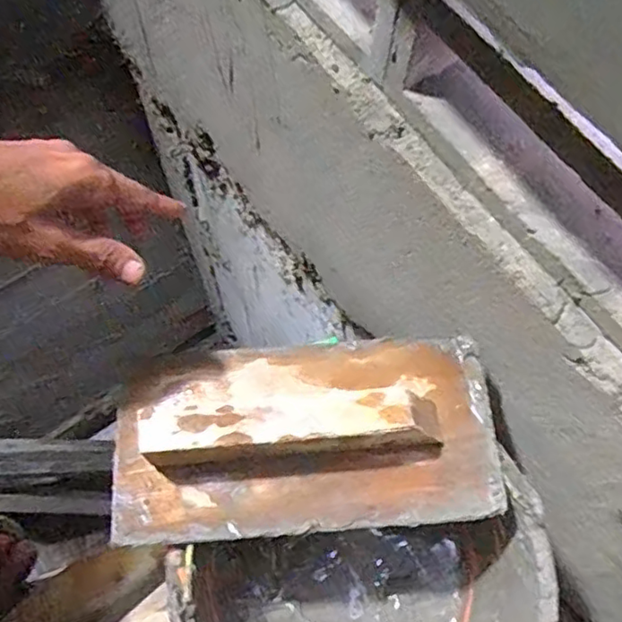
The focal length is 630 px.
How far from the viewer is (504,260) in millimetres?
468

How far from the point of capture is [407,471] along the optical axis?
19.51 inches

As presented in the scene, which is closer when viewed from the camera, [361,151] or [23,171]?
[23,171]

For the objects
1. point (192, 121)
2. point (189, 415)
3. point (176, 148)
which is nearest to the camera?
point (189, 415)

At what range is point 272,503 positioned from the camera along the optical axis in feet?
1.58

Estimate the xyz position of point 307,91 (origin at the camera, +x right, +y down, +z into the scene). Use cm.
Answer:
(-0.3, -20.8, 59.7)

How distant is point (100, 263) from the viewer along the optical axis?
415 millimetres

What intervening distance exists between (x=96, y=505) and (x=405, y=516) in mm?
269

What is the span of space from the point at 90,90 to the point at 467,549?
0.97m

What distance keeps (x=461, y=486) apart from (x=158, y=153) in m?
1.06

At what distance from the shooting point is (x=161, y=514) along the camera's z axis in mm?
476

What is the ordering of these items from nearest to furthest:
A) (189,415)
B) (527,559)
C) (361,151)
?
(189,415), (527,559), (361,151)

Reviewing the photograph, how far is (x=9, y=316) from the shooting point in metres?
0.41

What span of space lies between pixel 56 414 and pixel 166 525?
121 mm

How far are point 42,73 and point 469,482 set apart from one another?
0.90 meters

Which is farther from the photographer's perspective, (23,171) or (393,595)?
(393,595)

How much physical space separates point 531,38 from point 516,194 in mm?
120

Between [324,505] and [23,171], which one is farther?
[324,505]

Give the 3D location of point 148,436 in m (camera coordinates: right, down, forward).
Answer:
(-0.115, 0.088, 0.444)

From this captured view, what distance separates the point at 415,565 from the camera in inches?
24.21

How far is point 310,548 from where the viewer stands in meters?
0.61

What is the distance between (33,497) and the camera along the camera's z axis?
52.2cm

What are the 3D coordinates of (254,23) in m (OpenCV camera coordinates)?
(-0.055, -0.282, 0.618)
